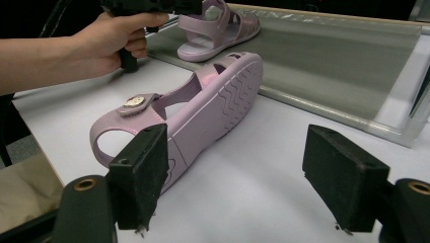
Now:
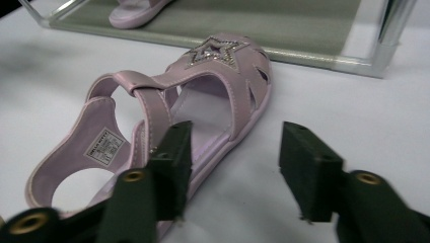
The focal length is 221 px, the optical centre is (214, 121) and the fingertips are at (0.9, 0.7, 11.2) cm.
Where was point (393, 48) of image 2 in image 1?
[422, 124]
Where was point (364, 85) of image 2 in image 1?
[393, 150]
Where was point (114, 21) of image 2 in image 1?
[180, 53]
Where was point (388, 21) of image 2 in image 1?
[419, 102]
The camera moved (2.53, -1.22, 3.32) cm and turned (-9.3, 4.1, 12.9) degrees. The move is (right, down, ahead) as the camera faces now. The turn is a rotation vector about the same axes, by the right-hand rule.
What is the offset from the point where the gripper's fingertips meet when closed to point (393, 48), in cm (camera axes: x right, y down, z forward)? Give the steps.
Same point in image 1: (422, 124)
Lens distortion: small
With the camera's turn undone = (422, 124) rotated by (9.3, -4.1, -12.9) degrees = (391, 46)
Parallax in x = 391 - 393 = -2 px, too small to triangulate
Depth by eye ≈ 13.9 cm
Right of the camera ≈ 11.4 cm
Down from the camera ≈ -4.7 cm
From the fingertips = (right, down, depth) - fingertips = (11.4, -4.7, 13.9) - (0.9, 0.7, 11.2) = (10.5, -5.4, 2.7) cm
Between the fingers? no
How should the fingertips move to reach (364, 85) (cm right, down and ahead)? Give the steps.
Same point in image 1: (393, 150)
Lens distortion: small
With the camera's turn undone = (393, 150) rotated by (9.3, -4.1, -12.9) degrees = (367, 77)
Parallax in y = 77 - 85 = -8 px, too small to triangulate
Depth by eye ≈ 15.5 cm
Right of the camera = (x - centre x) * depth / focal length = (364 - 214) * 15.5 / 221 = 10.5 cm
Down from the camera = (y - centre y) * depth / focal length = (85 - 121) * 15.5 / 221 = -2.5 cm
From the fingertips = (right, down, depth) - fingertips = (10.5, -2.5, 15.5) - (0.9, 0.7, 11.2) = (9.6, -3.2, 4.3) cm
Between the fingers? no
